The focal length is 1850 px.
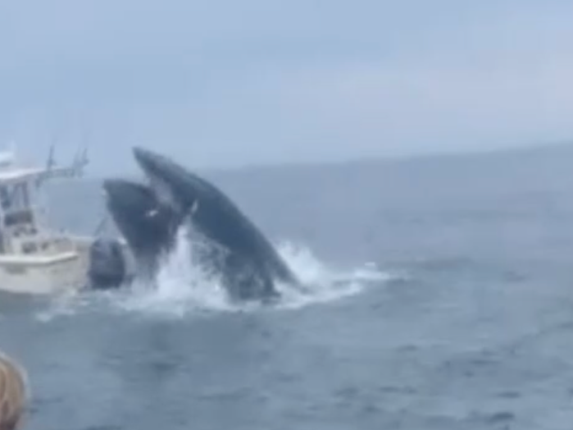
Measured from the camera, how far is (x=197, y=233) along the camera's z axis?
4340cm

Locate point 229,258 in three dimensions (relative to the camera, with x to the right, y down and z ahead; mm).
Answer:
(-1348, 1045, 44183)

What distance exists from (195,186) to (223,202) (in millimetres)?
749

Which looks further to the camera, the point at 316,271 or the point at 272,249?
the point at 316,271

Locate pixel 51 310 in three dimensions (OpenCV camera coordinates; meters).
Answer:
(-5.65, 2.29, 44.48)

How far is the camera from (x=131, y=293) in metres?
46.4

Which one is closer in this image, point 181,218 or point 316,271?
point 181,218

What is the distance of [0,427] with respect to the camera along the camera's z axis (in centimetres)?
525

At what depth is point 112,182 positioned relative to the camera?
1730 inches

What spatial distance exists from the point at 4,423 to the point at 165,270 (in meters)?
40.0

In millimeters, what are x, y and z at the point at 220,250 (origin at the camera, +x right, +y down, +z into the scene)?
(-1554, 845, 43932)

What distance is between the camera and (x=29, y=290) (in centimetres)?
4651

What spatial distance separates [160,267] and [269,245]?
2728mm

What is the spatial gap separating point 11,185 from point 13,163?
1.26 meters

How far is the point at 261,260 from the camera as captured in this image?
44.8 metres

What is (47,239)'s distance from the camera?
4870 cm

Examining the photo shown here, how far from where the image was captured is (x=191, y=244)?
4371cm

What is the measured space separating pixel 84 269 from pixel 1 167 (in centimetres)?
501

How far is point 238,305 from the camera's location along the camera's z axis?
4406 cm

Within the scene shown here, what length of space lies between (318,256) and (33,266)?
64.3 feet

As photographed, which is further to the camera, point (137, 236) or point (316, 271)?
point (316, 271)
